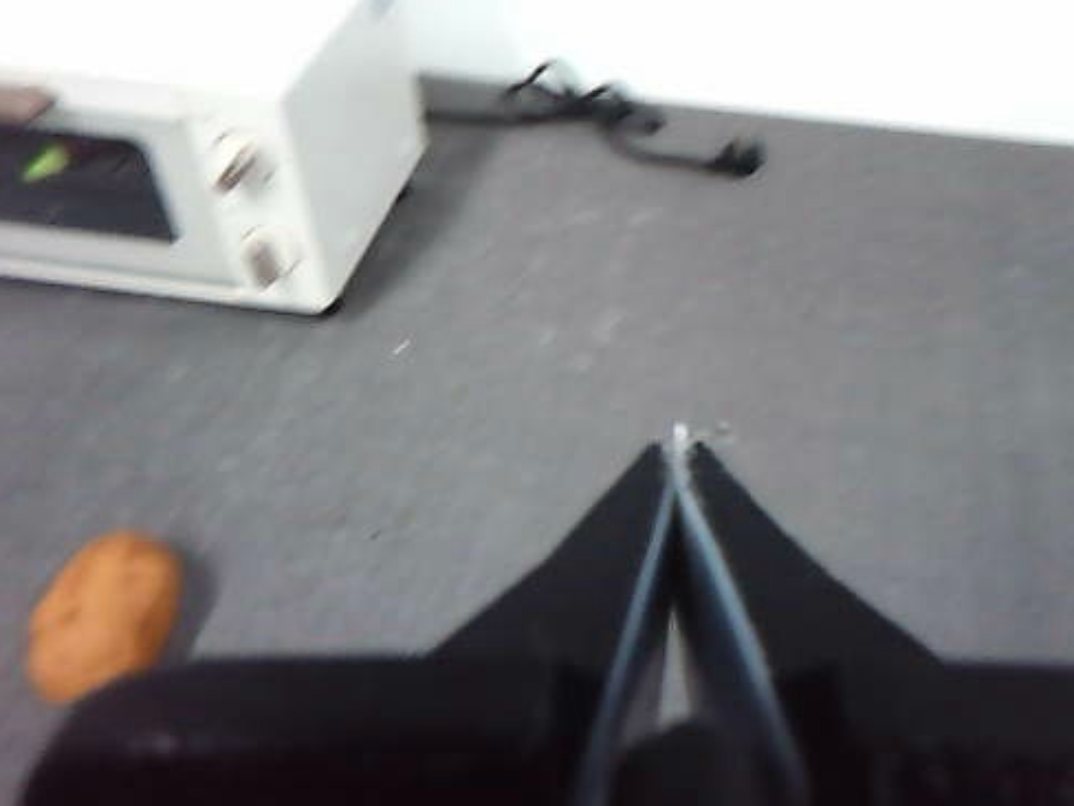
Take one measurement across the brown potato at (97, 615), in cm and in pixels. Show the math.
Real span ≈ 6.4 cm
Opposite edges: (52, 585), (158, 656)
Span in the image = sqrt((158 - 52)^2 + (656 - 585)^2) = 128 px
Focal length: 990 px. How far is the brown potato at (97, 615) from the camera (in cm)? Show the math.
Distance from the camera = focal length * real span / span in the image = 990 * 6.4 / 128 = 49.5 cm
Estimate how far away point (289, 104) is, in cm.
59.7
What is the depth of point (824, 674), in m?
0.064
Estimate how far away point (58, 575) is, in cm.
56.0
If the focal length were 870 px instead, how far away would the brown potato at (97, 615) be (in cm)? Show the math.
Distance from the camera = focal length * real span / span in the image = 870 * 6.4 / 128 = 43.5 cm
